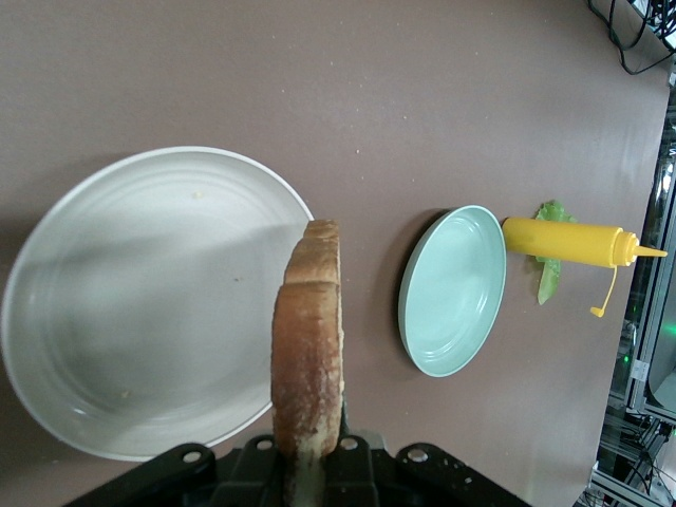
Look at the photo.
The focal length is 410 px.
The surface at (576, 33) and the surface at (394, 153): which of them is farther from the lens? Reply in plain English.
I think the surface at (576, 33).
The surface at (249, 338) and the surface at (152, 342): which of them is farther from the lens? Reply in plain English.
I think the surface at (249, 338).
The surface at (296, 87) and the surface at (575, 457): which of them is farther from the lens? Reply in plain English.
I think the surface at (575, 457).
Quick sanity check: the surface at (190, 467) more than 22 centimeters out from the camera?
no
Checking: how far is the surface at (575, 457) from the surface at (152, 342)? Reply in plain English.
Around 119.7 centimeters.
